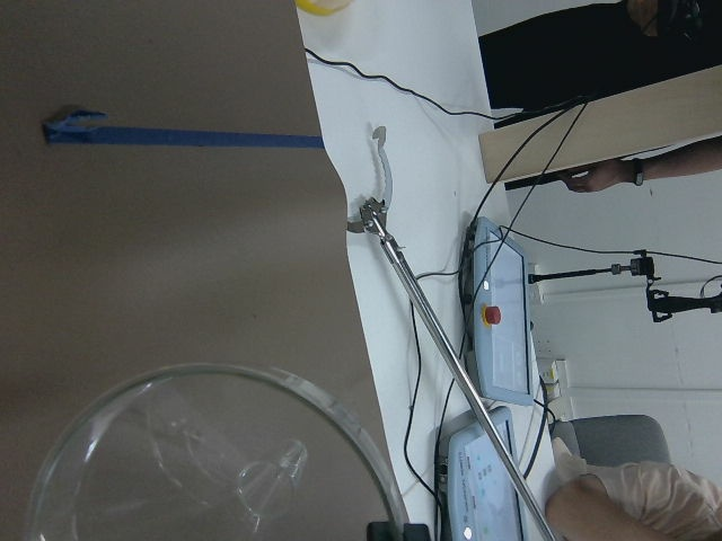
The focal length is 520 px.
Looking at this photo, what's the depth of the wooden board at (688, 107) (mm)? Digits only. 806
